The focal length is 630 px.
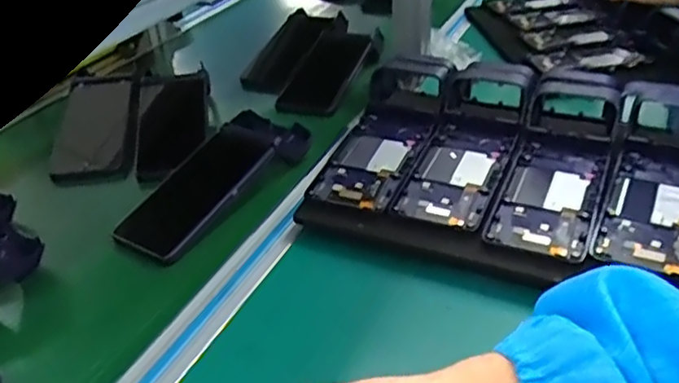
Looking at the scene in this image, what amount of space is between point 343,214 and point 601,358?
335 mm

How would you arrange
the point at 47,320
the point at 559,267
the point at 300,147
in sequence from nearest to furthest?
the point at 559,267 < the point at 47,320 < the point at 300,147

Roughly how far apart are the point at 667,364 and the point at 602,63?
0.684 meters

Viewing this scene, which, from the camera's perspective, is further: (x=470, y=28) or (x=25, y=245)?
(x=470, y=28)

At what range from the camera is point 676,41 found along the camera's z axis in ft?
2.884

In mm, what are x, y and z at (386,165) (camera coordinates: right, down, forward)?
(45, -26, 612)

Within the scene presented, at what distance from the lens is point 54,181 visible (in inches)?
27.40

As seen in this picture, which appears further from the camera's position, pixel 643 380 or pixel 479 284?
pixel 479 284

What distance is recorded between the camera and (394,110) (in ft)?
2.241

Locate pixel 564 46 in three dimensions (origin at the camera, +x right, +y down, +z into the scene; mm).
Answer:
(317, -204, 888)

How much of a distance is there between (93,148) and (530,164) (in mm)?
485

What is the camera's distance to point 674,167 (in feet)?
1.880

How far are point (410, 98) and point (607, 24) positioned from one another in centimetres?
42.5

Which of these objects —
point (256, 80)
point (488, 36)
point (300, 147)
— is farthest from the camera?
point (488, 36)

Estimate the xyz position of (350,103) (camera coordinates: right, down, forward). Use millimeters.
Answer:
(14, -113, 810)

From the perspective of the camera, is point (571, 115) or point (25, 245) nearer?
point (25, 245)

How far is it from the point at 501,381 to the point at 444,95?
17.41 inches

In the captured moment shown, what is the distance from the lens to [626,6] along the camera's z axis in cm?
92.9

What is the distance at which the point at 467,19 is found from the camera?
1.038m

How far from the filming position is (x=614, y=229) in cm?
51.7

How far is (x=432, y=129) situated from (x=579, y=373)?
0.425 meters

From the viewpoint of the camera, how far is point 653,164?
0.574 meters

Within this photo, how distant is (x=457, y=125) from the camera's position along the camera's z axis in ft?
2.144
